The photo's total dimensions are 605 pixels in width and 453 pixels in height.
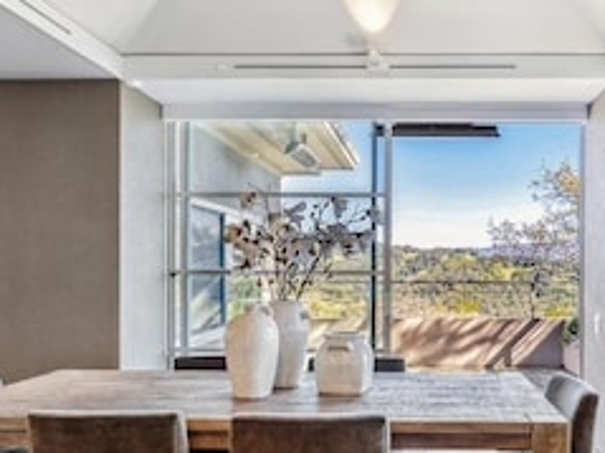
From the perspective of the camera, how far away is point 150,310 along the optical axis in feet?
16.6

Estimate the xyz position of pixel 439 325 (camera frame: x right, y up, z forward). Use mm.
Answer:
(1055, -754, 5135)

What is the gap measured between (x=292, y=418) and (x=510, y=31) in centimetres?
296

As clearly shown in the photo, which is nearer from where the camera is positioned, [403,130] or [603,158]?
[603,158]

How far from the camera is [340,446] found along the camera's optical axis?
201 centimetres

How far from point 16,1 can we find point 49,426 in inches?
89.5

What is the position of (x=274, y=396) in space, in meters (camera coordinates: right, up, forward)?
(-0.09, -0.65, 2.68)

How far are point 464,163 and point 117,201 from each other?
2.36 metres

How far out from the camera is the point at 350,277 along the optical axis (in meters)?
5.11

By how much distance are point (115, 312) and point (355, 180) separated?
1849 mm

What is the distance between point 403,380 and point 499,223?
2.41m

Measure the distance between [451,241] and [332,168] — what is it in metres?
1.03

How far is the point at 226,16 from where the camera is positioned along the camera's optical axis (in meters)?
4.38

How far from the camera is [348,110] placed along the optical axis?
504 centimetres

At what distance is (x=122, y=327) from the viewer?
4.67 metres

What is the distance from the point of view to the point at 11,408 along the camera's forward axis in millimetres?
2516

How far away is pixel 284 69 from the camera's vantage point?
4.49 metres

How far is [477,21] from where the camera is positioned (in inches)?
160

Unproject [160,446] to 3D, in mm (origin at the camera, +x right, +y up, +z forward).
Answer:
(-401, -659, 2126)
